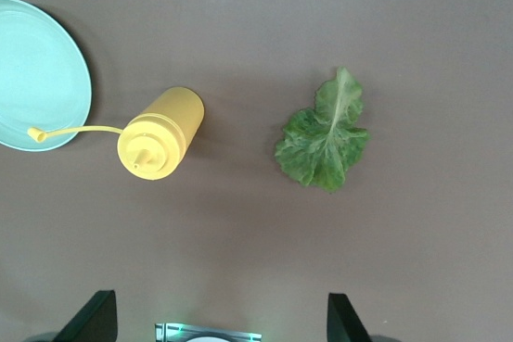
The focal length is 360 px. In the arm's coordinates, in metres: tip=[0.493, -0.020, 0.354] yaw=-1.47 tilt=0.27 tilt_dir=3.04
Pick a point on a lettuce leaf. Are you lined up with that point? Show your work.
Lettuce leaf: at (324, 138)
Where the gripper would land: (253, 117)
Offset right in the image ≈ 0.096 m
Offset up in the image ≈ -0.024 m
Image right, in the arm's axes = (cos(yaw), sin(yaw)) = (cos(-1.47), sin(-1.47)) = (0.101, -0.995)
Image up, in the arm's axes = (-sin(yaw), cos(yaw)) = (0.995, 0.101)
Move = offset right * image right + offset up * image up = 0.096 * (0.101, -0.995) + (-0.024) * (0.995, 0.101) = (-0.014, -0.098) m
Target = tip + move = (0.493, -0.020) + (-0.014, -0.098) = (0.479, -0.118) m
Distance to move = sqrt((-0.014)^2 + (-0.098)^2) = 0.099 m
Lined up (within 0.02 m)? 0.099 >= 0.02, so no
